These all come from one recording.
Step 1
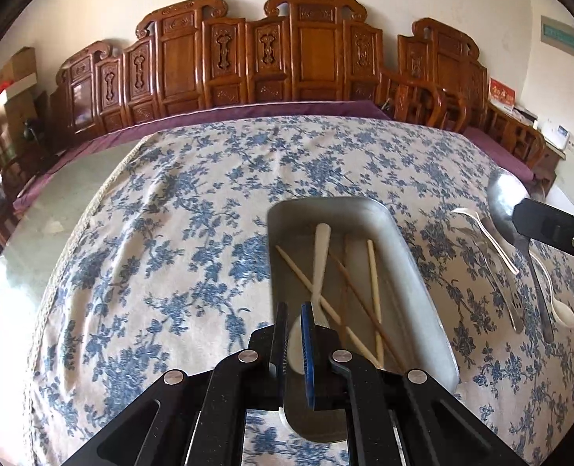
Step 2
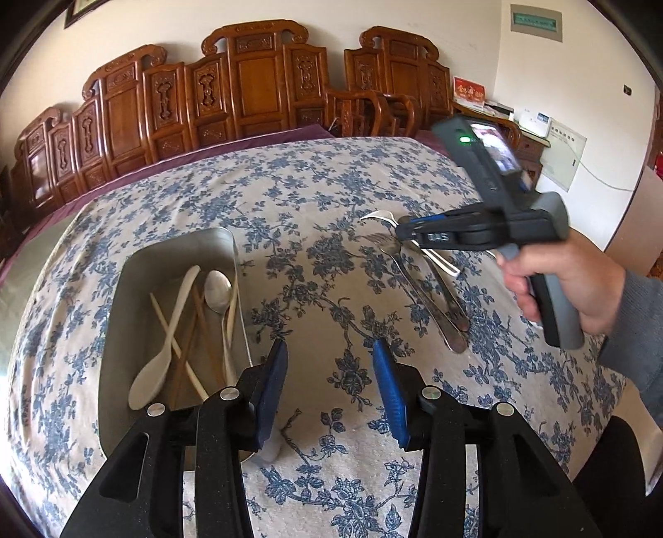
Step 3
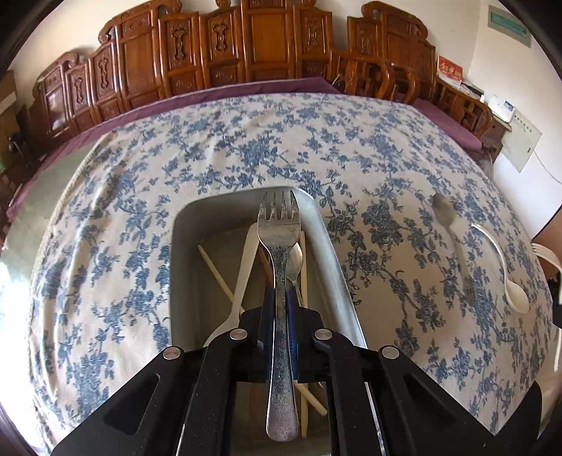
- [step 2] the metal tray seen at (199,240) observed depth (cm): 23
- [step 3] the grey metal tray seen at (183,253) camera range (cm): 17
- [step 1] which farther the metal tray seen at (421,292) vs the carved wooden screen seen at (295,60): carved wooden screen
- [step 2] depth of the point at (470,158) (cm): 15
